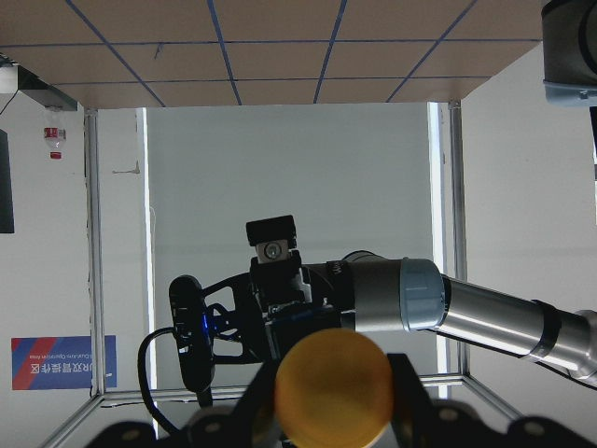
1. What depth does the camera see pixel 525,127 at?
approximately 8.1 ft
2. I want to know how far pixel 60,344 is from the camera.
approximately 7.9 ft
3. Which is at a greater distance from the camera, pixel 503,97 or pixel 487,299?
pixel 503,97
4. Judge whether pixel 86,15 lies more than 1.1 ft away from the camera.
yes
